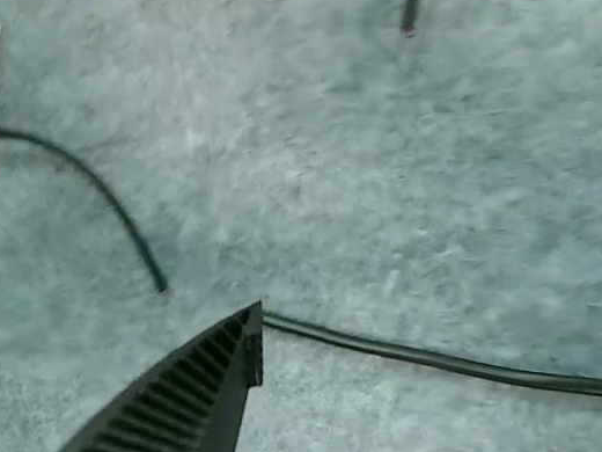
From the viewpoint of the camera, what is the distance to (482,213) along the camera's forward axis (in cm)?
17.8

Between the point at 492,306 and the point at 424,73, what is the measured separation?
8.3 centimetres

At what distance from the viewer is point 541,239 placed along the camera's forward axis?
0.572 ft

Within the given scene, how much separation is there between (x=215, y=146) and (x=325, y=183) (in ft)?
0.146

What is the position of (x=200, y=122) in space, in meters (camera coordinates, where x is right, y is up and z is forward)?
(-0.038, 0.039, 0.199)

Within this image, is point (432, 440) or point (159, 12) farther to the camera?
point (159, 12)

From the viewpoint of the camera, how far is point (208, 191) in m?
0.197

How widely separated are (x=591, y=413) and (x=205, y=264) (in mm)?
139

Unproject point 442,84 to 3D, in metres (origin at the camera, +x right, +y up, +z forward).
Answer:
(0.049, 0.049, 0.184)

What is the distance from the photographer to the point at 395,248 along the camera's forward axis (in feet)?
0.599

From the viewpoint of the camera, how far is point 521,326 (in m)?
0.174

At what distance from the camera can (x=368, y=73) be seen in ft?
0.620

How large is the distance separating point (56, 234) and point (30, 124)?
0.154 ft

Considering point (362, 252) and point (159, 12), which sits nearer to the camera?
point (362, 252)

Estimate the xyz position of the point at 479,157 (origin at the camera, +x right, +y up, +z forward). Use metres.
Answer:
(0.060, 0.023, 0.180)

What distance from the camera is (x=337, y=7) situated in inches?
7.60

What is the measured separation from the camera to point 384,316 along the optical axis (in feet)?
0.595

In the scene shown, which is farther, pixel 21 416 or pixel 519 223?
pixel 21 416

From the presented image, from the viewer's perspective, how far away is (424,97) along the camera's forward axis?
185 mm

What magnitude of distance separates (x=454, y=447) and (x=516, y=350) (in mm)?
39
